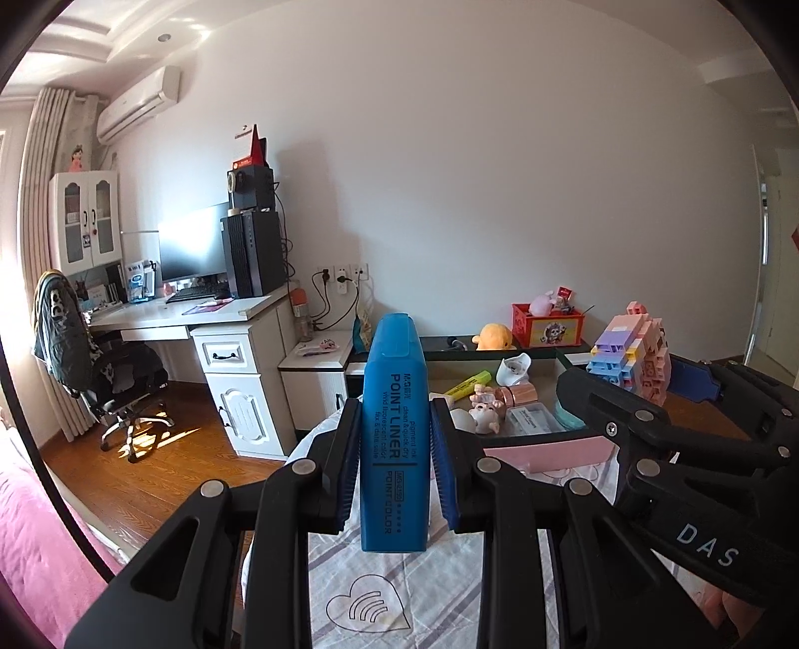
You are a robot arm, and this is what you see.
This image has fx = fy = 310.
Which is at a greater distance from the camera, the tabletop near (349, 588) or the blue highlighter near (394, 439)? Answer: The tabletop
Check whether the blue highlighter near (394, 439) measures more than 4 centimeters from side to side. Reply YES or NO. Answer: NO
